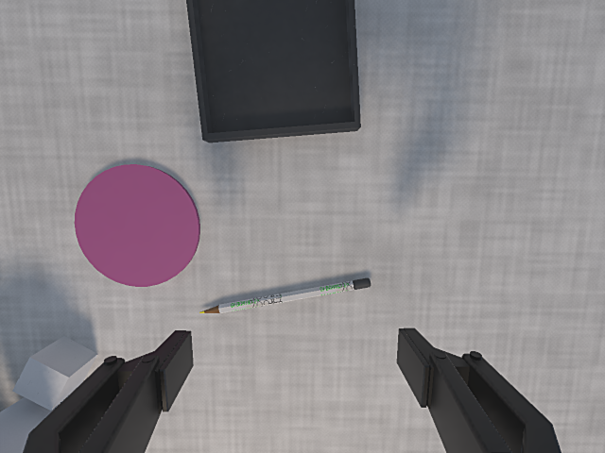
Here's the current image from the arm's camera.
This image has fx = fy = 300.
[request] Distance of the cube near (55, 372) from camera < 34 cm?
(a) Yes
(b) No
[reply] a
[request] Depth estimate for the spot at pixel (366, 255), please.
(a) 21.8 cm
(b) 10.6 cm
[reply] a
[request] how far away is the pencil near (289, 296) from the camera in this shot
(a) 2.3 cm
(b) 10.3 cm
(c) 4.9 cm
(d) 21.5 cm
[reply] d
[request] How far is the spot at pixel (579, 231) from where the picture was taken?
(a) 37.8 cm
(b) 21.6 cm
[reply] b
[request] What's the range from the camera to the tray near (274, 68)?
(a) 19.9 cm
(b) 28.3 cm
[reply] a
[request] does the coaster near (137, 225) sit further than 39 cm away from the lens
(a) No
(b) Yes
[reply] a
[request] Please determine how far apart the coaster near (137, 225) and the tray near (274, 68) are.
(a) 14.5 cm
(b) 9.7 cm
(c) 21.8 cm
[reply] a
